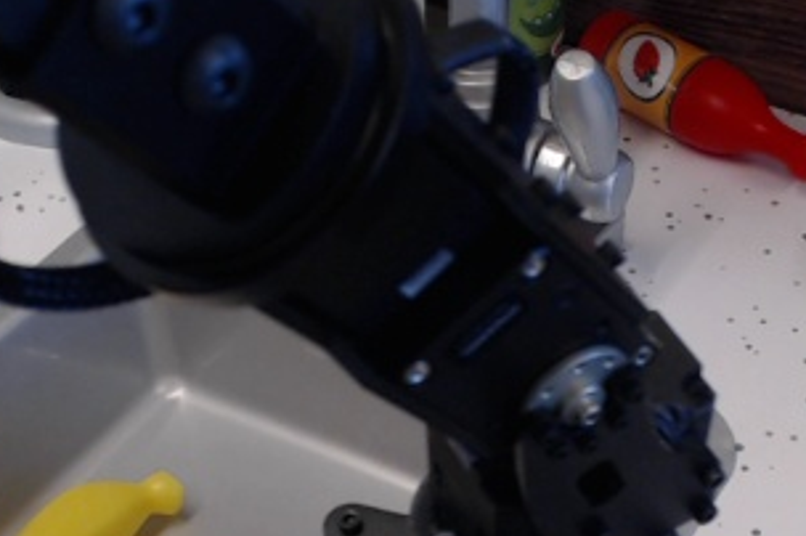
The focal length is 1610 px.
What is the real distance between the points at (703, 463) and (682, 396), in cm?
1.2
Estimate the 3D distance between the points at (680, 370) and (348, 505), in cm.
10.6
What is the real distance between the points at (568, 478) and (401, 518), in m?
0.11
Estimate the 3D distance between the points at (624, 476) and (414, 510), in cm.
5.6
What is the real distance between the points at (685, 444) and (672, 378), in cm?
1.2
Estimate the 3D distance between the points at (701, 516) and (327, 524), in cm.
10.0
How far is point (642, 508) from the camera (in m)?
0.29
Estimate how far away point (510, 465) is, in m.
0.28
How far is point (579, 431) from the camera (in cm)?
25.5
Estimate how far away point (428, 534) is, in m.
0.31
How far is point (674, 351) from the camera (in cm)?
29.4
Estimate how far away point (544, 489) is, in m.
0.26
